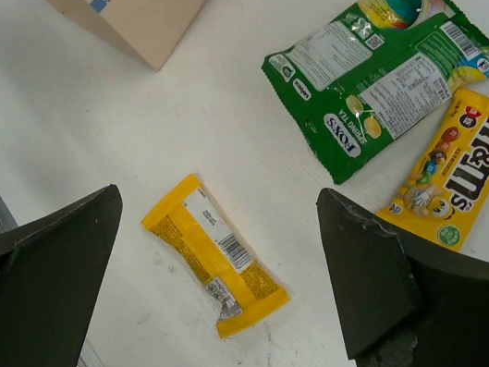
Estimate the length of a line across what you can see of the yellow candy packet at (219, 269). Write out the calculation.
Actual span ≈ 13.4 cm
Edges: (165, 197), (258, 321)
Span in pixels = sqrt((258 - 165)^2 + (321 - 197)^2) = 155 px
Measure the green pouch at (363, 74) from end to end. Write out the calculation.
Actual span ≈ 16.5 cm
Edges: (296, 122), (459, 9)
Span in pixels = sqrt((459 - 296)^2 + (122 - 9)^2) = 198 px
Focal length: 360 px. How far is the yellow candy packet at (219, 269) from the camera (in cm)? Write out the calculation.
Distance from the camera = focal length * actual span / span in pixels = 360 * 13.4 / 155 = 31.1 cm
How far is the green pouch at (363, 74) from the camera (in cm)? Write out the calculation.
Distance from the camera = focal length * actual span / span in pixels = 360 * 16.5 / 198 = 30.0 cm
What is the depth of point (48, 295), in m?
0.092
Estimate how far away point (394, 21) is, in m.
0.312
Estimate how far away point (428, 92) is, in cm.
29.5
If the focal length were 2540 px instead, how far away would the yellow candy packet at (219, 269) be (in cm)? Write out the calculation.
Distance from the camera = focal length * actual span / span in pixels = 2540 * 13.4 / 155 = 219.6 cm
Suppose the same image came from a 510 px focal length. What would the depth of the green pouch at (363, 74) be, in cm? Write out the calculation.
Distance from the camera = focal length * actual span / span in pixels = 510 * 16.5 / 198 = 42.5 cm
